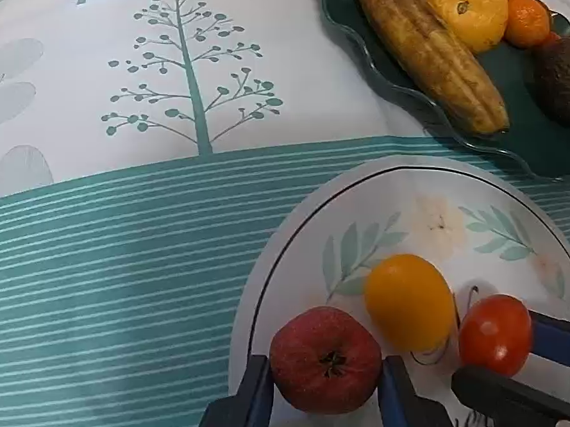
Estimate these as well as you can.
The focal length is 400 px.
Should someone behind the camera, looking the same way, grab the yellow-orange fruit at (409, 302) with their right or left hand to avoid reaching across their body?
right
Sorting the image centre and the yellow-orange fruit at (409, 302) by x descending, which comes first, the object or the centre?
the object
